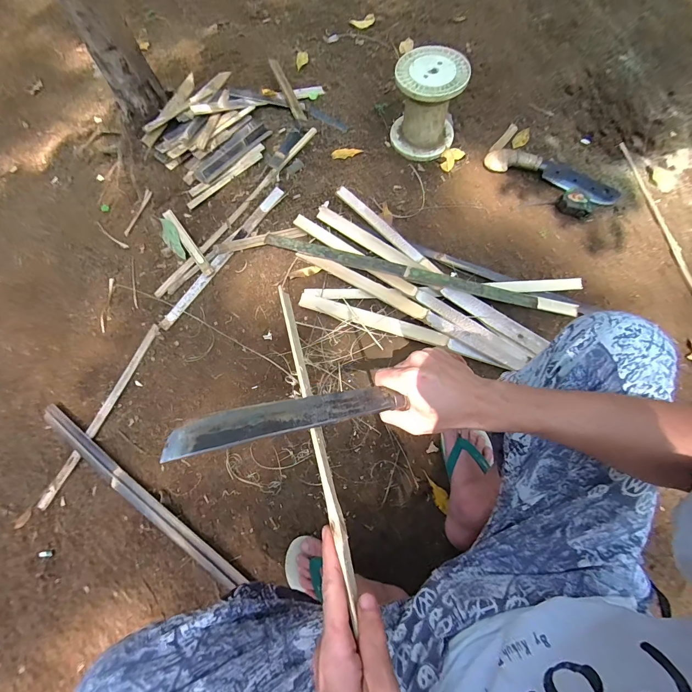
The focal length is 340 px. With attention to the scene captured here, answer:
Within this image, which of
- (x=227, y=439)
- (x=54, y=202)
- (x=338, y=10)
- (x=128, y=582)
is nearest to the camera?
(x=227, y=439)

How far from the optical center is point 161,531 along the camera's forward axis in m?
0.731

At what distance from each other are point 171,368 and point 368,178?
0.788m

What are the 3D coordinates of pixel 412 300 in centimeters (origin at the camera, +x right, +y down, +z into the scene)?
(16.7, -11.4, 85.0)

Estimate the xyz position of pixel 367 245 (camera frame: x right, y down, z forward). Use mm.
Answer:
(57, -271, 911)

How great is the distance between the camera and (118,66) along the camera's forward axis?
825 millimetres

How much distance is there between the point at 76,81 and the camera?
4.352 ft

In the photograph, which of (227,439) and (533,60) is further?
(533,60)

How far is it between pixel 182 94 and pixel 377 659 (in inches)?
51.24

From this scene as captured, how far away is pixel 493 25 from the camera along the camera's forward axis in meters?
1.352

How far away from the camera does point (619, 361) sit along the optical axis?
388mm

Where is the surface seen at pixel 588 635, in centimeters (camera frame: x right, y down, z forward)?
(23.1, 27.5, 32.1)

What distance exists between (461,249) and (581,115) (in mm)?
729

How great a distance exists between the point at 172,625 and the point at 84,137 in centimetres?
141.6

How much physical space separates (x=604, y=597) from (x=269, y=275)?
859 mm

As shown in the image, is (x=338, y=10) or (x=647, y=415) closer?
(x=647, y=415)

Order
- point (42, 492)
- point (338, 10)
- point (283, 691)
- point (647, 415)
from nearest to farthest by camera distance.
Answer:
point (647, 415), point (283, 691), point (42, 492), point (338, 10)

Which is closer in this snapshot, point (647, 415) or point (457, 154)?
point (647, 415)

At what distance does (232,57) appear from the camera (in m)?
1.237

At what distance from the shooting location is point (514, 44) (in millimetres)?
1296

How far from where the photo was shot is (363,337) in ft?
2.787

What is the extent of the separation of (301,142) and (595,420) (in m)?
1.006

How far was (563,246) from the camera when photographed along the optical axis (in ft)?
3.006
